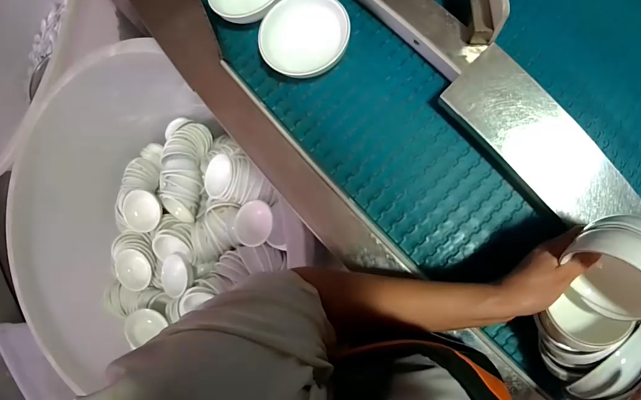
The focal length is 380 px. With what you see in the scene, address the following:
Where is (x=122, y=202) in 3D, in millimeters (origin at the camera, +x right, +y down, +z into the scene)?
(-591, 26, 1014)

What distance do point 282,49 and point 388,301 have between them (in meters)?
0.311

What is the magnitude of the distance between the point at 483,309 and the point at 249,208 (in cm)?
67.4

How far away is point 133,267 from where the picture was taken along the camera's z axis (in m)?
0.928

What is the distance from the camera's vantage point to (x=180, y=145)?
100.3 centimetres

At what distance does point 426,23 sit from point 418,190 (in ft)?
0.677

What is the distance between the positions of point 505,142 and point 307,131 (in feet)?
0.802

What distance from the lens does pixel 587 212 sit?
14.13 inches

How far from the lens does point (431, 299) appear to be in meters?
0.317

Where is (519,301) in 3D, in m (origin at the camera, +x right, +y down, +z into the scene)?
(0.171, 0.096, 0.292)

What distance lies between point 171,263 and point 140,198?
0.668 ft

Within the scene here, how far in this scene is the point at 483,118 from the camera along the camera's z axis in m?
0.389

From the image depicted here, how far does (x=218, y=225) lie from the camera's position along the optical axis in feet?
3.032

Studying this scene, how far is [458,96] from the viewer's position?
397 millimetres

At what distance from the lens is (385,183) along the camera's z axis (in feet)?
1.482

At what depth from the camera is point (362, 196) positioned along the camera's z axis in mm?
457

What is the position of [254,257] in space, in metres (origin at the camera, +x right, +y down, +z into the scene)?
(-0.160, 0.142, 0.899)
